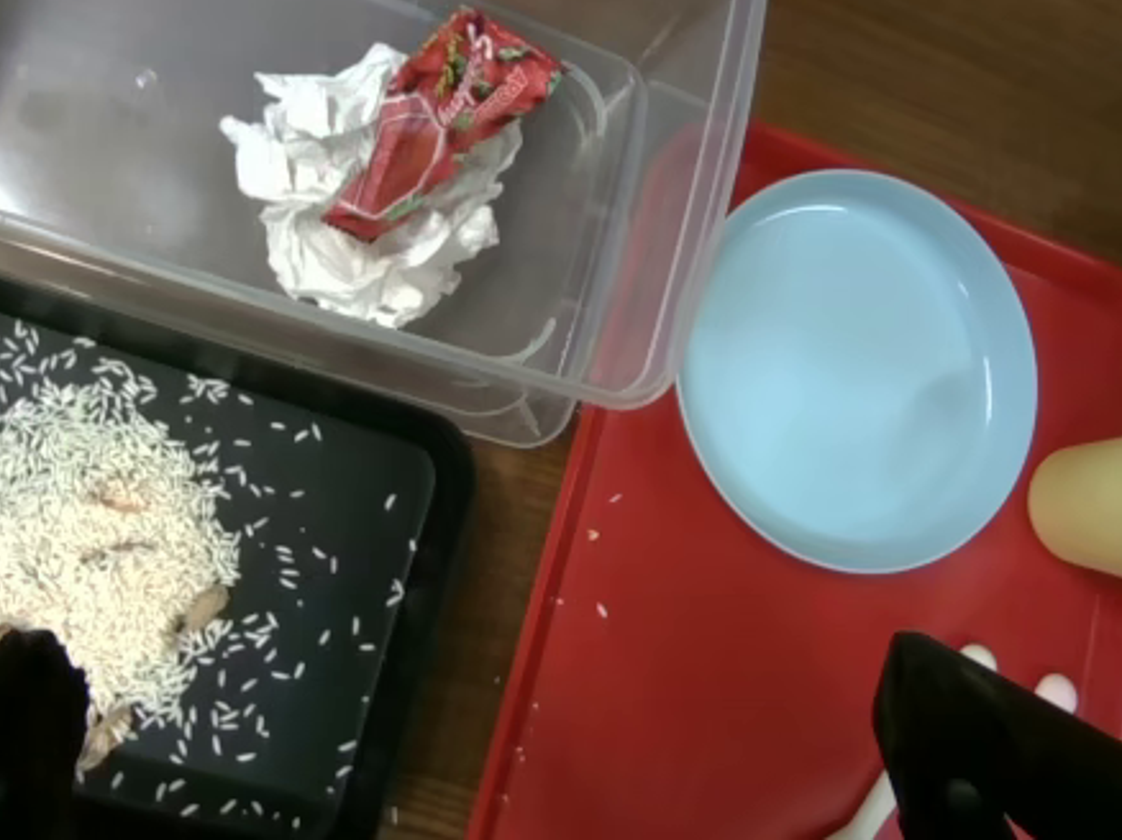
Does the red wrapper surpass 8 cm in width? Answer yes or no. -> no
